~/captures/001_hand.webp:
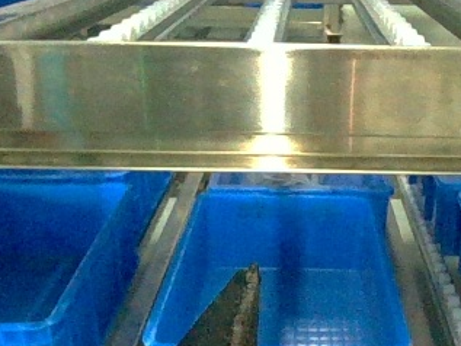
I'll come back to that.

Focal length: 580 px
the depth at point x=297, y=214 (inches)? 41.7
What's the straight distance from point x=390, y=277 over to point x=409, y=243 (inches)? 14.7
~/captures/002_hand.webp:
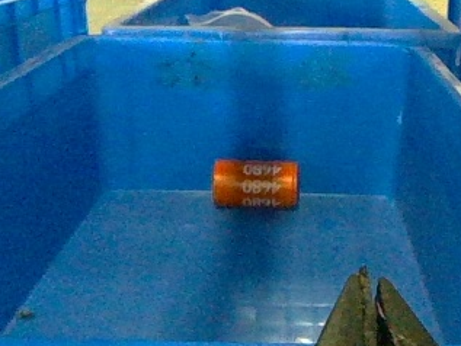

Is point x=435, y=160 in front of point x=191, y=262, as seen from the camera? Yep.
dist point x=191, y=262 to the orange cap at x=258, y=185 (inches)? 3.9
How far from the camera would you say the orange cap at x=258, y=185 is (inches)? 21.5
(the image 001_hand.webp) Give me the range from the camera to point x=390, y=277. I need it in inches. 32.5
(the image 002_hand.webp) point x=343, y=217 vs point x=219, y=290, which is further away point x=343, y=217
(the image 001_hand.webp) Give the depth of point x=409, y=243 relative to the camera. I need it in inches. 46.2
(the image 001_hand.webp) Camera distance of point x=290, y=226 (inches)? 42.2
